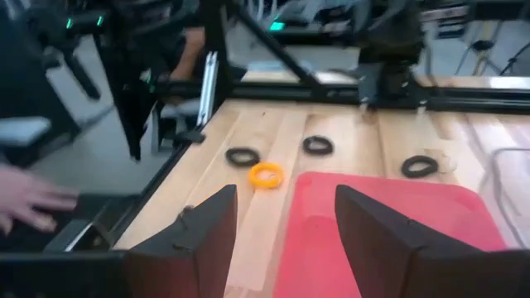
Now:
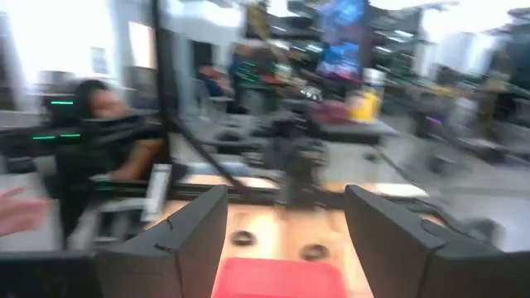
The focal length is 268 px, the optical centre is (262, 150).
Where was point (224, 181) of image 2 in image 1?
[291, 76]
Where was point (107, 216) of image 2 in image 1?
[166, 122]
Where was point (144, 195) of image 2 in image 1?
[199, 96]
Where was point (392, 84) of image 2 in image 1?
out of view
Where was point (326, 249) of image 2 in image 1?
[436, 161]
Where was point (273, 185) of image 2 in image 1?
[352, 81]
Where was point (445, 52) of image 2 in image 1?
out of view
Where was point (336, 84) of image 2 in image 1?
out of view
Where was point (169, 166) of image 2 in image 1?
[221, 57]
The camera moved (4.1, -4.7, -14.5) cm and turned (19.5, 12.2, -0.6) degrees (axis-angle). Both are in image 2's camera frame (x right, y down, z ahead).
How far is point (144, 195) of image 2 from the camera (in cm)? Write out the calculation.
Match in image 1: (199, 96)
Lens distortion: small
Without the rotation = (199, 96) rotated by (-19.5, -12.2, 0.6) degrees = (135, 187)
Parallax in x = 135 - 144 = -9 px, too small to triangulate
Depth ~ 74.4 cm
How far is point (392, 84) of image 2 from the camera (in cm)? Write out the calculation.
Match in image 1: out of view, so can't triangulate
Depth ~ 451.8 cm
